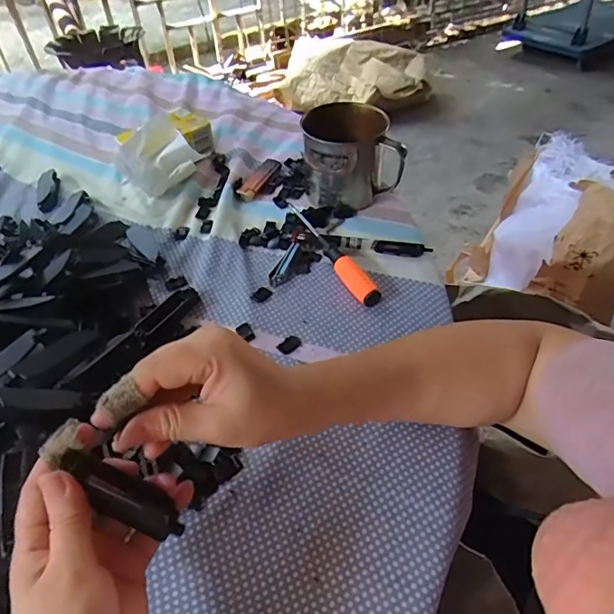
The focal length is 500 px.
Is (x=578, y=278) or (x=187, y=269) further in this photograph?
(x=578, y=278)

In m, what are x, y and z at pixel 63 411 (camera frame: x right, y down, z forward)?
(-0.175, 0.075, 0.361)

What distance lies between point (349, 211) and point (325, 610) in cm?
39.3

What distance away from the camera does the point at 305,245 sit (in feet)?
1.737

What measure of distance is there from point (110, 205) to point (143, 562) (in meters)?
0.430

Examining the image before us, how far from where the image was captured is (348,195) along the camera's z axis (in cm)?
56.5

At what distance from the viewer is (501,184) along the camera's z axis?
208.7 centimetres

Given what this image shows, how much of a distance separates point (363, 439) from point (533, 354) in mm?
137

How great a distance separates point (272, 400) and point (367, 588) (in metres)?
0.139

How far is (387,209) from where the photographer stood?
0.576 m

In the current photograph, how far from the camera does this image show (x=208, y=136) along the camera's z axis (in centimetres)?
64.3

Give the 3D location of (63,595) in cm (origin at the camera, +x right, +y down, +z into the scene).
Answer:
(-11.2, 13.2, 23.2)

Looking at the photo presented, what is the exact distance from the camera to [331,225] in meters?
0.554

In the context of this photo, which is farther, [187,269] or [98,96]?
[98,96]

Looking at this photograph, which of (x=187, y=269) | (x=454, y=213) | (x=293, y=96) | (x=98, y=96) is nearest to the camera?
(x=187, y=269)

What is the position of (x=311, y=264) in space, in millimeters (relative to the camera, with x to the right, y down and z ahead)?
(4, -44, 514)

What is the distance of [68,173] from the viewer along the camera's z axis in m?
0.642

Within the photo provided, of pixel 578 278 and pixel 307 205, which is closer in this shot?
pixel 307 205

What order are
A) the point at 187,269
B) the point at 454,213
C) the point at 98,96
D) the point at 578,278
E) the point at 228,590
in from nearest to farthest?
1. the point at 228,590
2. the point at 187,269
3. the point at 98,96
4. the point at 578,278
5. the point at 454,213

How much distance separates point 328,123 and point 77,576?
18.20 inches

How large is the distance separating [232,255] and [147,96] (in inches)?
16.34

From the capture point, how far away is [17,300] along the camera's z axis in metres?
0.418

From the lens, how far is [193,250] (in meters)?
0.532
